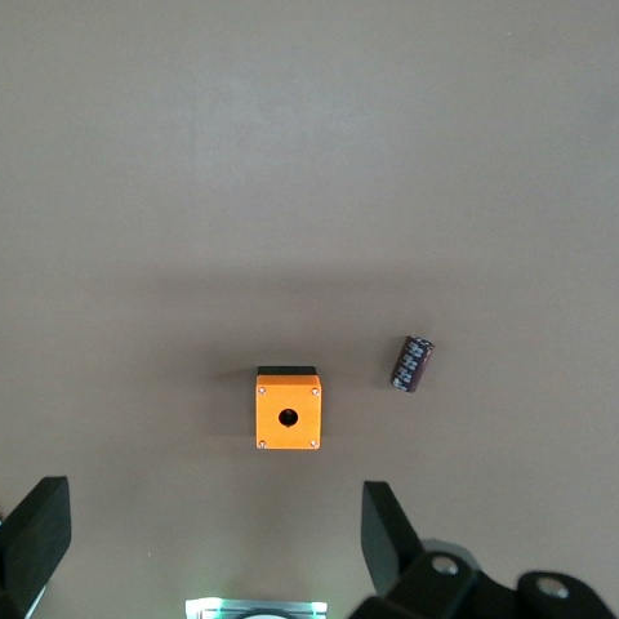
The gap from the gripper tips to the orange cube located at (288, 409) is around 40.3 cm.
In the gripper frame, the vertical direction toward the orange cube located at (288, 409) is down.
